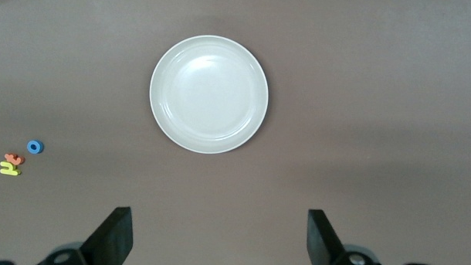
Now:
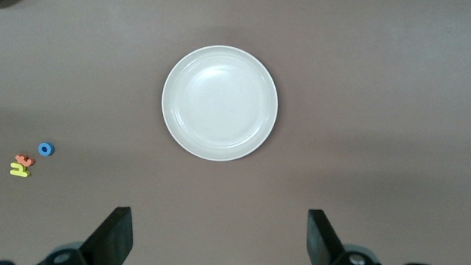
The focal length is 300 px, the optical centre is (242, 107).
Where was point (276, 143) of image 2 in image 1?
[268, 134]
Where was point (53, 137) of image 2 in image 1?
[42, 134]
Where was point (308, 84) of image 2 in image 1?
[299, 72]
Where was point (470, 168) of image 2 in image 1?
[468, 153]
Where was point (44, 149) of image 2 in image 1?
[33, 147]
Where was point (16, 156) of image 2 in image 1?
[5, 155]
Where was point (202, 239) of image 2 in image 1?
[197, 234]
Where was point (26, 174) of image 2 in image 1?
[17, 173]
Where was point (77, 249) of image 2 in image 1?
on the gripper
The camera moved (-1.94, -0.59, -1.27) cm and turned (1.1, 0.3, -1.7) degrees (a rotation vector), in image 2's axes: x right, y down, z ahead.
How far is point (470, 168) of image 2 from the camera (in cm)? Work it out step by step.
Same point in image 1: (468, 153)
Lens distortion: small
Corrected for the turn = (468, 153) rotated by (-1.1, -0.3, 1.7) degrees = (465, 165)
Shift in x = 465 - 470 = -5 px, too small to triangulate
Estimated depth ~ 52.6 cm
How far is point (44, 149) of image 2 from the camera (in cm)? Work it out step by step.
Same point in image 1: (33, 147)
Lens distortion: small
Corrected for the turn = (33, 147) rotated by (-1.1, -0.3, 1.7) degrees = (29, 147)
Shift in x = 29 - 44 = -15 px
Pixels from centre = 29 - 242 = -213 px
Depth = (focal length * move right - pixels from centre * move ahead) / shift = (300 * (-1.94) - (-213) * (-1.27)) / (-15) = (-582 - 270.51) / (-15) = -852.51 / (-15) = 56.8 cm
